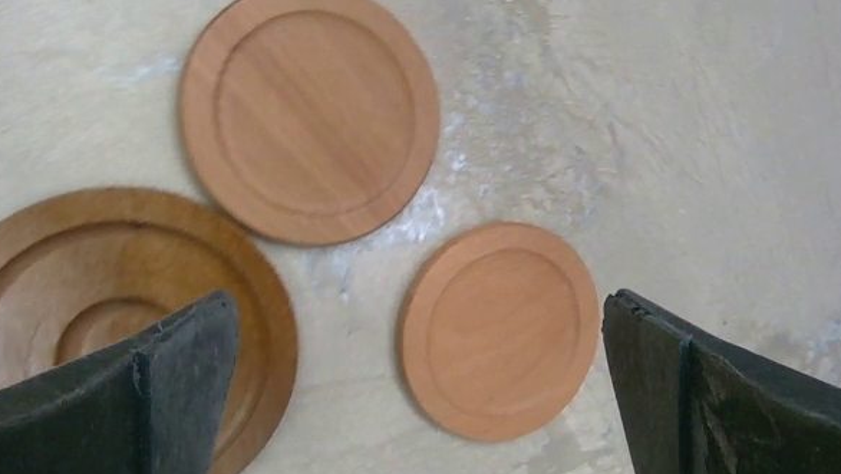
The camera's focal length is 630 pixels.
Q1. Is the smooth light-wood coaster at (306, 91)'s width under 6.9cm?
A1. No

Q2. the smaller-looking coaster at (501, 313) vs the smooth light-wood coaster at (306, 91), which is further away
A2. The smaller-looking coaster

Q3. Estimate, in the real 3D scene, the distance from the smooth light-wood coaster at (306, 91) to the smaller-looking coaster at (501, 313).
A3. 11.5cm

